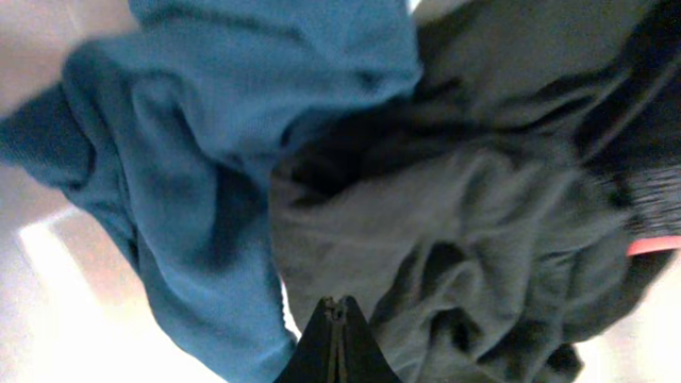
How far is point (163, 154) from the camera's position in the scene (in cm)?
13.8

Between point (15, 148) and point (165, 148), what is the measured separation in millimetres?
55

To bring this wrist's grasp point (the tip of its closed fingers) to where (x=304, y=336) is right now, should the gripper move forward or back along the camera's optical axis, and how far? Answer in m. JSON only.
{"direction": "back", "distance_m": 0.025}

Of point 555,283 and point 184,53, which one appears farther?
point 555,283

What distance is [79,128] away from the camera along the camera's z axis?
142mm

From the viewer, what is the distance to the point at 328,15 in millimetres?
126

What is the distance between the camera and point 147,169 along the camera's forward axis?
137 mm

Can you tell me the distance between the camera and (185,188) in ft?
0.455

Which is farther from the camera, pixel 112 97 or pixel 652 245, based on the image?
pixel 652 245

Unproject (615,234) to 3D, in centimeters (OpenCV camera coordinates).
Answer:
(13.5, 2.1, 16.9)

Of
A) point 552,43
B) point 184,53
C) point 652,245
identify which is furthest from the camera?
point 652,245

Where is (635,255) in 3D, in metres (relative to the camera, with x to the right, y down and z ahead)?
(0.163, 0.035, 0.189)

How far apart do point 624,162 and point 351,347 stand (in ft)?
0.573

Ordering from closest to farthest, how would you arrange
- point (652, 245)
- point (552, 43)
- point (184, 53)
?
point (184, 53) < point (552, 43) < point (652, 245)

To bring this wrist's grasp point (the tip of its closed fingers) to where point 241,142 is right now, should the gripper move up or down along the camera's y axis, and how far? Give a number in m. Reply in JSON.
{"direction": "up", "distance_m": 0.054}

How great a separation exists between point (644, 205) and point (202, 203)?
20.9cm

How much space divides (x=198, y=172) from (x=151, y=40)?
0.172 ft

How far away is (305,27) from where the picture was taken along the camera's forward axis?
0.415 feet

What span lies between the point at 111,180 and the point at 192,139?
0.135 ft

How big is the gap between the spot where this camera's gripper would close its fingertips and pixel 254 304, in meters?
0.062

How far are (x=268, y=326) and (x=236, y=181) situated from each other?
0.063m

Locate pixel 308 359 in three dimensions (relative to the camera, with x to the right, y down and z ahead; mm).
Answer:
(-6, 30, 62)

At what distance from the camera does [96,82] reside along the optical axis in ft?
0.464

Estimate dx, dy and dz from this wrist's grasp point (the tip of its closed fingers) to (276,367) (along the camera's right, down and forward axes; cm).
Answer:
(-2.9, 4.7, 6.3)

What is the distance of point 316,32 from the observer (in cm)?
12.8

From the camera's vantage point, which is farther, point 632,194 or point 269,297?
point 632,194

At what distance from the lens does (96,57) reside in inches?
5.49
